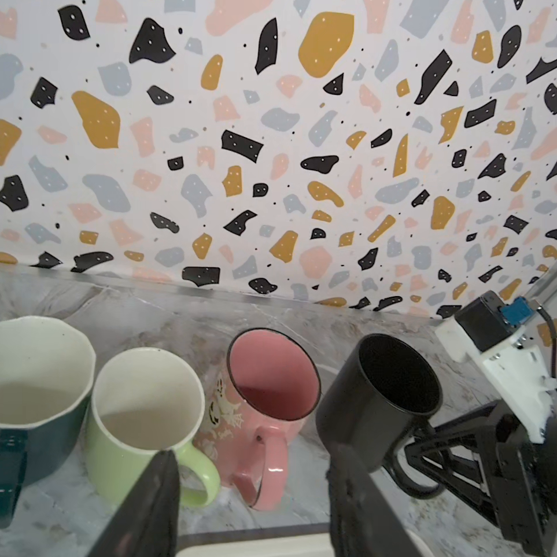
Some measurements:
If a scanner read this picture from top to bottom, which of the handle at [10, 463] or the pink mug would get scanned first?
the pink mug
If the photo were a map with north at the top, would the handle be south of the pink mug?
yes
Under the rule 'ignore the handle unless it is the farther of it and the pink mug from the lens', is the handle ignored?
yes
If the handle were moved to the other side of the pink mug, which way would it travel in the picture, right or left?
right
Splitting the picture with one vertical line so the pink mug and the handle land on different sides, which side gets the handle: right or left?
left
